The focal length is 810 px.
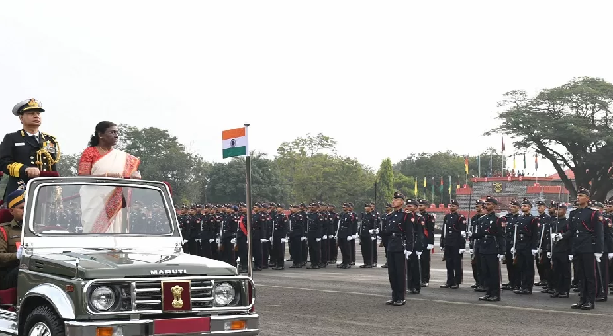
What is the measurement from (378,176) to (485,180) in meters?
12.7

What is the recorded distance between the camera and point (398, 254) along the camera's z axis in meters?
13.9

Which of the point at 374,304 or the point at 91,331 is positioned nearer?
the point at 91,331

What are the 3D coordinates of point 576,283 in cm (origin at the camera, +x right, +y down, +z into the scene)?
(562, 240, 1686)

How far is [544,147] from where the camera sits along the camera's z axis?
5848 cm

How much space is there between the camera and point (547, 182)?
6545cm

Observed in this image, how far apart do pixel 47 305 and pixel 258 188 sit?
5888cm

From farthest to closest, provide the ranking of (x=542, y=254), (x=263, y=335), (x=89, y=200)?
1. (x=542, y=254)
2. (x=263, y=335)
3. (x=89, y=200)

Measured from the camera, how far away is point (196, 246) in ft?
86.3

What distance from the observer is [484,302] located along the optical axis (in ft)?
47.5

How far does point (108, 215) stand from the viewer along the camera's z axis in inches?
288

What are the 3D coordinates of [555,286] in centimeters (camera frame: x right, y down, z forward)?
(504, 241, 1644)

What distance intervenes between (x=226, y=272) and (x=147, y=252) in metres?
0.82

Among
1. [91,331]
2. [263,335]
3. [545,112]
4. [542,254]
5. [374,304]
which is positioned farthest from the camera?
[545,112]

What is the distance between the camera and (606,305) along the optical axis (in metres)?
14.1

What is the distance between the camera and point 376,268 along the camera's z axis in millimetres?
24166

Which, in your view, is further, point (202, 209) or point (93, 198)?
point (202, 209)

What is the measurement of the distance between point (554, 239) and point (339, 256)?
59.3ft

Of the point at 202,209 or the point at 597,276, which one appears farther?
the point at 202,209

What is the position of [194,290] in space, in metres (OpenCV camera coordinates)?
(-0.87, 0.96, 6.37)

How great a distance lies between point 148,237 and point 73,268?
1303 millimetres

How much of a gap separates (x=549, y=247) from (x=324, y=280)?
5325 millimetres

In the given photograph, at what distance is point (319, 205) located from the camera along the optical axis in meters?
26.3
